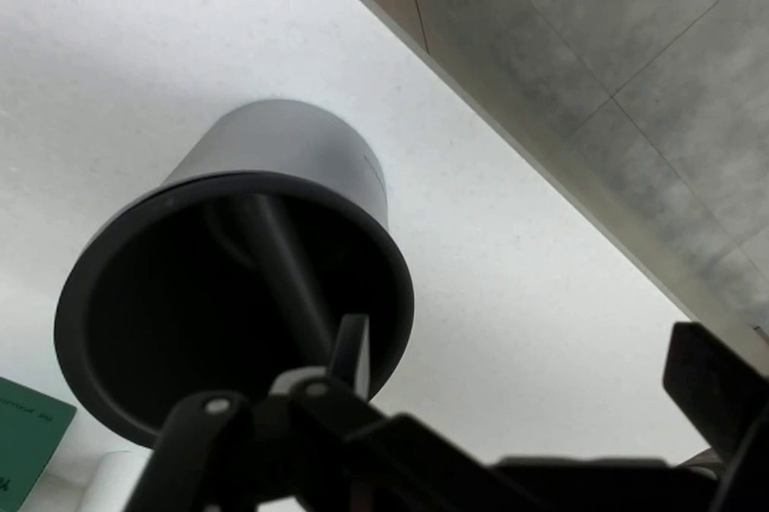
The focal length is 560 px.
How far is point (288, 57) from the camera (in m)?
0.372
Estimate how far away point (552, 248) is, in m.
0.471
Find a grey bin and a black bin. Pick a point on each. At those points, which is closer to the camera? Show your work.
Grey bin: pixel (291, 137), depth ≈ 31.9 cm
Black bin: pixel (178, 334), depth ≈ 35.6 cm
Comparison: 31.9 < 35.6
Closer to the camera: grey bin
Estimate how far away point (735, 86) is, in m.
1.296
